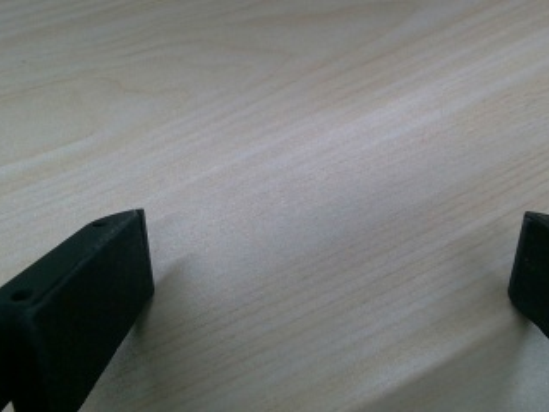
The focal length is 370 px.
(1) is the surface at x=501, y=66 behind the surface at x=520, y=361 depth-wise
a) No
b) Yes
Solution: b)
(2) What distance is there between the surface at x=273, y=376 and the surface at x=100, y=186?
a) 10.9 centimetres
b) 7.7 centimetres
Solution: b)
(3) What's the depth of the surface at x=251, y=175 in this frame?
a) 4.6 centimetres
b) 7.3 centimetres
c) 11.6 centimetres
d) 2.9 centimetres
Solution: c)
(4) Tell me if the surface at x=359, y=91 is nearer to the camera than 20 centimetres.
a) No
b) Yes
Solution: b)
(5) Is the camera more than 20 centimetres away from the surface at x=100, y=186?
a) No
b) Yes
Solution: a)
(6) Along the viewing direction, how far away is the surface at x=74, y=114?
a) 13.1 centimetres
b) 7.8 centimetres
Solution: a)
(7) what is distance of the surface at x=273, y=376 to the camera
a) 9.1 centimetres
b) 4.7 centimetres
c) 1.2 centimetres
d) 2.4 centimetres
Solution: a)
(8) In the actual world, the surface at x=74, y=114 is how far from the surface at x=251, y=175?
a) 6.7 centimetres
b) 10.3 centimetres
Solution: a)
